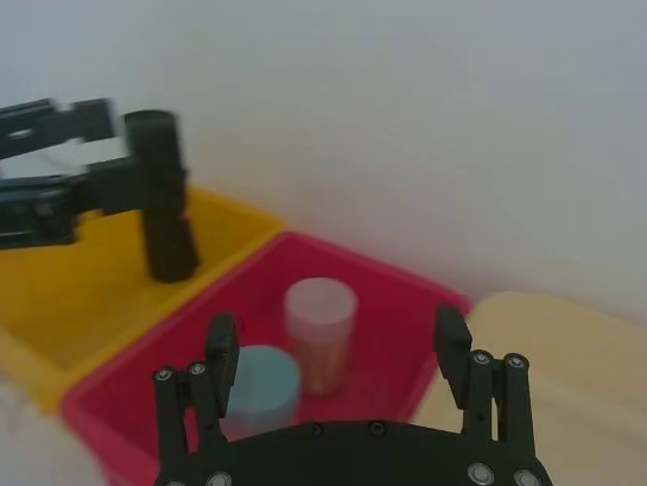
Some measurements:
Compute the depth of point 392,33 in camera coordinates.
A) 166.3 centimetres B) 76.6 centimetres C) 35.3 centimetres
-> C
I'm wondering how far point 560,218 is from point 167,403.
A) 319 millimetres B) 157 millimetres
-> A
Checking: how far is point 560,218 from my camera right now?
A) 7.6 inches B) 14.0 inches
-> B
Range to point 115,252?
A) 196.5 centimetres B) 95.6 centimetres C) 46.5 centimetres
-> C
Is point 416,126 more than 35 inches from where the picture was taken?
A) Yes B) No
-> B
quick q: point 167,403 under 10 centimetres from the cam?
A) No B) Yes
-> A
